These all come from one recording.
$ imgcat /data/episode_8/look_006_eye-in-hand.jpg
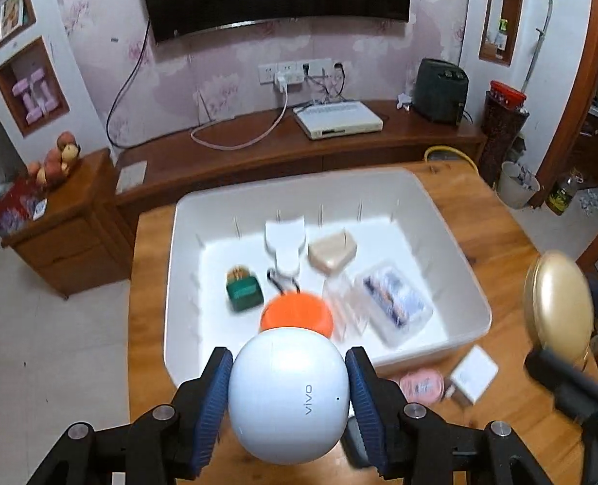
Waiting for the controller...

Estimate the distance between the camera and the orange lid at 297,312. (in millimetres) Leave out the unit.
299

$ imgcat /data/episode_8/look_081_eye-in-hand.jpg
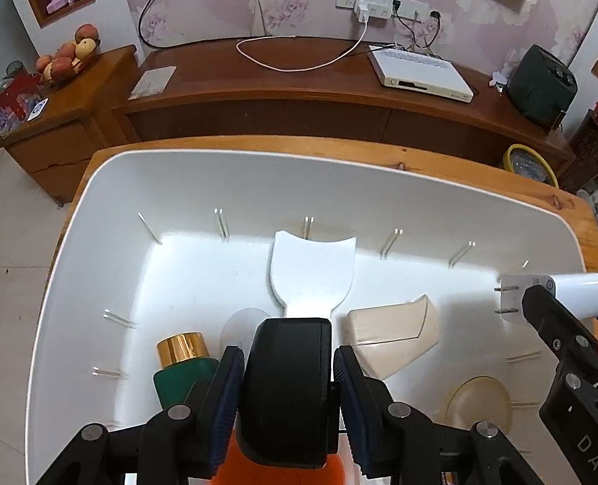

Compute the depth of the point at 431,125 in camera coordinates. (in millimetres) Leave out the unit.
854

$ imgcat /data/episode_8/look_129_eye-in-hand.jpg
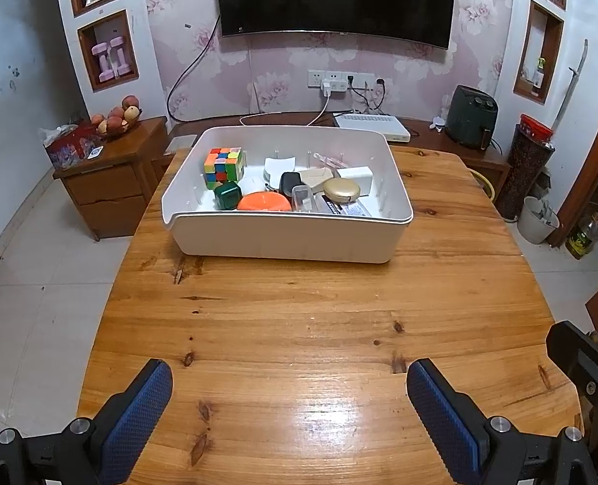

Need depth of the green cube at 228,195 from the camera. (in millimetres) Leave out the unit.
440

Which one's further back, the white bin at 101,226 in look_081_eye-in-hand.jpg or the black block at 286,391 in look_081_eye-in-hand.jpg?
white bin

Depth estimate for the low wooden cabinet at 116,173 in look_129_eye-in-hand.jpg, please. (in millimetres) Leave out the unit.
1074

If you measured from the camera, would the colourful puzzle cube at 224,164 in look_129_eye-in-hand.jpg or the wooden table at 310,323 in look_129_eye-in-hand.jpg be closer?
wooden table

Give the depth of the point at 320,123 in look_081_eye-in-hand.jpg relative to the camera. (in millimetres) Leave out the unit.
886

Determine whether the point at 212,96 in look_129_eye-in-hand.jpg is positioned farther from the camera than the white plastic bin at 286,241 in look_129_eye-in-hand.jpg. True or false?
true

